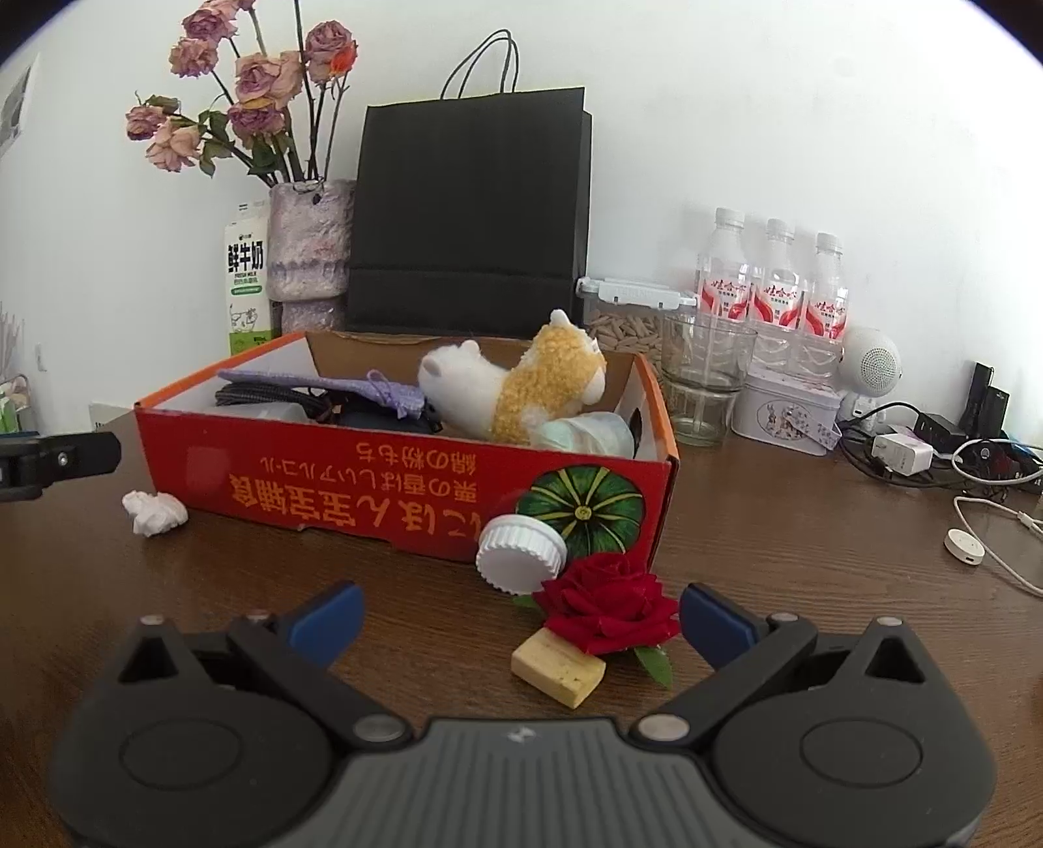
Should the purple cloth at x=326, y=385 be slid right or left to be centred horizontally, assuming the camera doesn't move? Right
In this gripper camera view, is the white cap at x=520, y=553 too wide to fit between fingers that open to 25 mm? Yep
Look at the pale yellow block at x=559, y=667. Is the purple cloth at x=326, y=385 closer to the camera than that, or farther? Farther
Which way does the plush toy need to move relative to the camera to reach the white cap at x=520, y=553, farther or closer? Closer
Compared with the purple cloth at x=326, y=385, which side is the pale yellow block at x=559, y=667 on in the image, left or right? Right
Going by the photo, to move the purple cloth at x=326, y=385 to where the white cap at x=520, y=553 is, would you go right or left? Right
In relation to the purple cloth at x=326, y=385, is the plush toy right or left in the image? Right
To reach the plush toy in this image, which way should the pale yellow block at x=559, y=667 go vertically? Up
